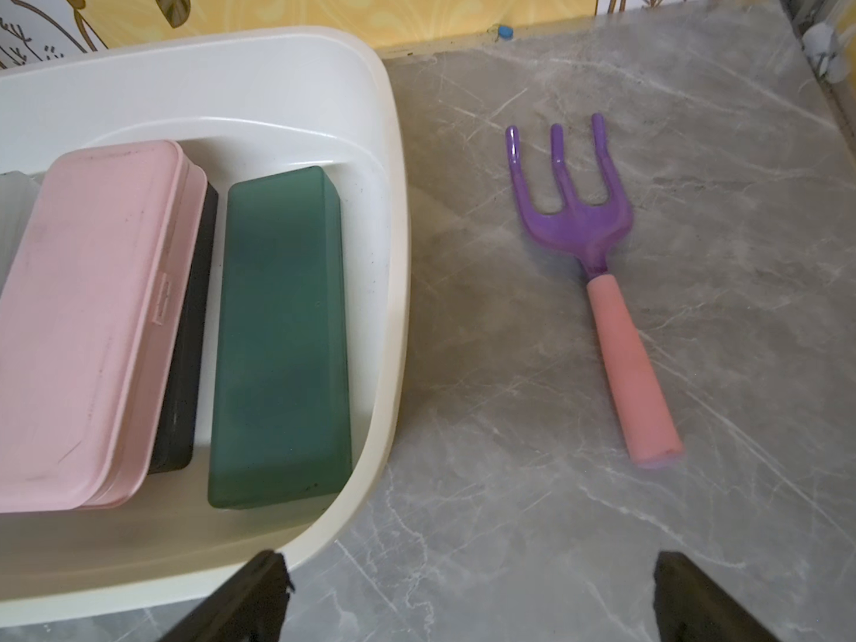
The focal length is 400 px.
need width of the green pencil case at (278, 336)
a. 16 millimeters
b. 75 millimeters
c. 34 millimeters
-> b
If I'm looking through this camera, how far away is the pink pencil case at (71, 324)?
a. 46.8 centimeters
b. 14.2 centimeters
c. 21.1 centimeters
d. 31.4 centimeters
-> c
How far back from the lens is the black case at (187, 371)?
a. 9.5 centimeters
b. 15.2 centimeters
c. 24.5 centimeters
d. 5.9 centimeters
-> c
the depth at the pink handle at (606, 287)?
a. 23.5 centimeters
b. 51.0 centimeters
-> a
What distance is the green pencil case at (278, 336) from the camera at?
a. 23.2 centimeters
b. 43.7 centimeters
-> a
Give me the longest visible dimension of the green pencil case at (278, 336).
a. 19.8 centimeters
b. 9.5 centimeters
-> a
